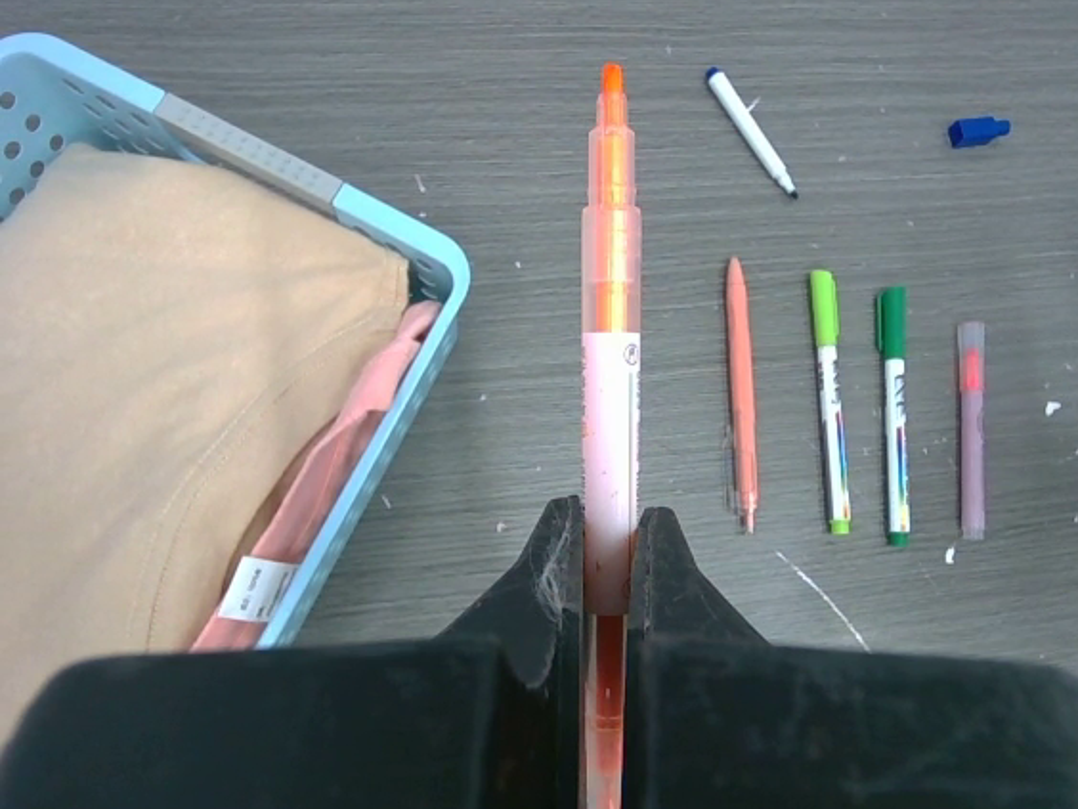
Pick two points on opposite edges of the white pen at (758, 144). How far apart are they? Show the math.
Actual size ≈ 8.6 cm
Endpoints: (709, 69), (793, 197)
Apparent size = √((793 − 709)² + (197 − 69)²) = 153 px
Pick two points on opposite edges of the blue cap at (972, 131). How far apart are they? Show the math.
Actual size ≈ 3.5 cm
Endpoints: (948, 135), (1009, 127)
Apparent size = √((1009 − 948)² + (135 − 127)²) = 62 px
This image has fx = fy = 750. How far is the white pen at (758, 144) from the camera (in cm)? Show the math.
Distance from the camera = focal length × actual size ÷ apparent size = 750 × 8.6 ÷ 153 = 42.2 cm
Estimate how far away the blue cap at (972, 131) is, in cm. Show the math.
Distance from the camera = focal length × actual size ÷ apparent size = 750 × 3.5 ÷ 62 = 42.3 cm
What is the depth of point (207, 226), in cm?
30.6
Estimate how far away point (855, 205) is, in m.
0.423
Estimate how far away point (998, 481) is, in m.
0.409
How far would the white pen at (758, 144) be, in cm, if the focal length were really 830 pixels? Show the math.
Distance from the camera = focal length × actual size ÷ apparent size = 830 × 8.6 ÷ 153 = 46.7 cm
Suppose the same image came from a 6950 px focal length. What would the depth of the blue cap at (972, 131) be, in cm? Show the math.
Distance from the camera = focal length × actual size ÷ apparent size = 6950 × 3.5 ÷ 62 = 392.3 cm
